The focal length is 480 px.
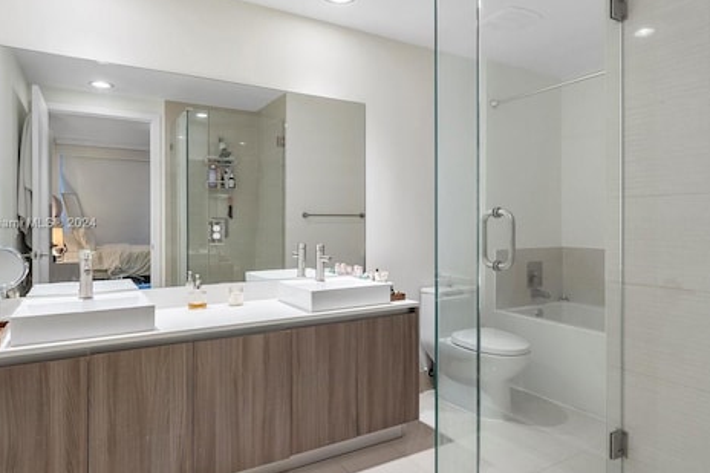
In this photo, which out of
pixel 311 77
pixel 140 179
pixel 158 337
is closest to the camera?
pixel 158 337

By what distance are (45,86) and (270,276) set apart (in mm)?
1441

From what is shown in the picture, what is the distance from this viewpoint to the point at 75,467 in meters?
1.92

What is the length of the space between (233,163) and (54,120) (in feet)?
2.81

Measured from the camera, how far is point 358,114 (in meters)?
3.17

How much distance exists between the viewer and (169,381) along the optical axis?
2096 millimetres

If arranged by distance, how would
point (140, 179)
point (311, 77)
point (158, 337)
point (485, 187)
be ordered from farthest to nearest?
point (311, 77), point (140, 179), point (158, 337), point (485, 187)

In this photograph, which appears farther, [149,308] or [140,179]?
[140,179]

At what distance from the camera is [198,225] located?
268cm

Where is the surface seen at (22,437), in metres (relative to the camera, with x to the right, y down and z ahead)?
(-1.20, 0.72, 1.84)

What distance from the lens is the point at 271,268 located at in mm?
2880

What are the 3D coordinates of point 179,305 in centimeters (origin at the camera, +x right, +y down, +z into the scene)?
(-93, 37, 265)

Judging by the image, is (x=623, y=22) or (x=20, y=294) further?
(x=20, y=294)

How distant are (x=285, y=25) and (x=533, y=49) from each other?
1.84 m

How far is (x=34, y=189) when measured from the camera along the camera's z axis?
7.58 ft

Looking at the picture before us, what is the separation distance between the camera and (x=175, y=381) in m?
2.11

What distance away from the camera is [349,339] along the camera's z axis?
2542mm

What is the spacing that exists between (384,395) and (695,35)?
2158 millimetres

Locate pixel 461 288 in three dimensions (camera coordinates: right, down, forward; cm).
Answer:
(33, 16, 145)

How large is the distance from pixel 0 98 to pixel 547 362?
8.32ft

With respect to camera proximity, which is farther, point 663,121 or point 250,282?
point 250,282

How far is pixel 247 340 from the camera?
2267mm

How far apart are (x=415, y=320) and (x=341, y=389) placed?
1.90ft
